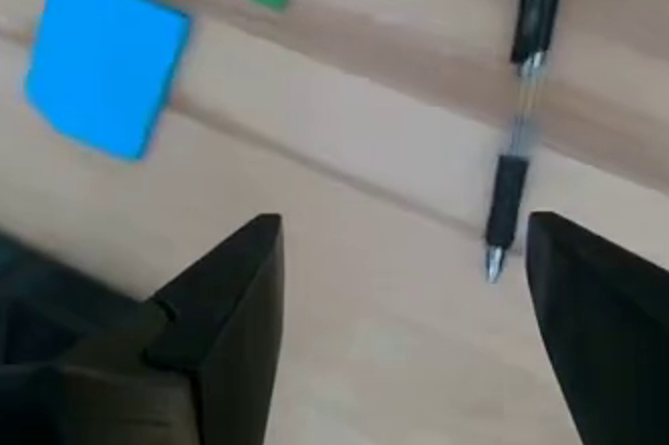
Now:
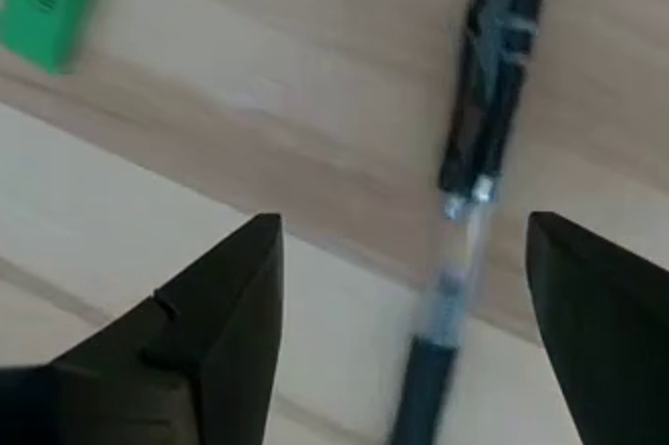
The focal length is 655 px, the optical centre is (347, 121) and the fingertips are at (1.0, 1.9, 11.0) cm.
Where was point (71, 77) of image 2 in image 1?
[286, 13]
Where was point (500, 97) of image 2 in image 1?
[544, 4]
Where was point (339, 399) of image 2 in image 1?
[450, 200]
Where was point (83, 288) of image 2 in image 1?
[296, 142]
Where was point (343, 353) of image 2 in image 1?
[454, 170]
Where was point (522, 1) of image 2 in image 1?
out of view
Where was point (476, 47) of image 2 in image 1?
out of view
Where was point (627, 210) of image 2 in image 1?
[629, 69]
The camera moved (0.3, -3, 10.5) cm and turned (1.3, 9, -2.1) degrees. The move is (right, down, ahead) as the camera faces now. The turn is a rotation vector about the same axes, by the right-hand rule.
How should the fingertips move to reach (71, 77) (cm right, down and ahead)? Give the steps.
Same point in image 1: (286, 13)
Lens distortion: small
Without the rotation = (286, 13) rotated by (-1.3, -9, 2.1) degrees = (184, 21)
Parallax in x = 184 - 71 = 113 px
Pixels from centre = 184 - 347 = -163 px
Depth = (focal length × move right - pixels from centre × move ahead) / parallax = (655 × 0.3 - (-163) × 10.5) / 113 = (196.5 - (-1711.5)) / 113 = 1908 / 113 = 16.9 cm
Right of the camera = (x - centre x) × depth / focal length = (71 - 347) × 16.9 / 655 = -7.1 cm
Down from the camera = (y - centre y) × depth / focal length = (77 - 121) × 16.9 / 655 = -1.1 cm
From the fingertips = (right, down, depth) - fingertips = (-7.1, -1.1, 16.9) - (1.0, 1.9, 11.0) = (-8.1, -3.0, 5.9) cm
Between the fingers? no
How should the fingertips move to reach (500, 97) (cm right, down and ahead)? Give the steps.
Same point in image 1: (544, 4)
Lens distortion: small
Without the rotation = (544, 4) rotated by (-1.3, -9, 2.1) degrees = (439, 28)
Parallax in y = 28 - 97 = -69 px
Pixels from centre = 28 - 121 = -93 px
Depth = (focal length × move down - pixels from centre × move ahead) / parallax = (655 × (-3) - (-93) × 10.5) / (-69) = (-1965 - (-976.5)) / (-69) = -988.5 / (-69) = 14.3 cm
Right of the camera = (x - centre x) × depth / focal length = (500 - 347) × 14.3 / 655 = 3.3 cm
Down from the camera = (y - centre y) × depth / focal length = (97 - 121) × 14.3 / 655 = -0.5 cm
From the fingertips = (right, down, depth) - fingertips = (3.3, -0.5, 14.3) - (1.0, 1.9, 11.0) = (2.3, -2.4, 3.3) cm
Between the fingers? no
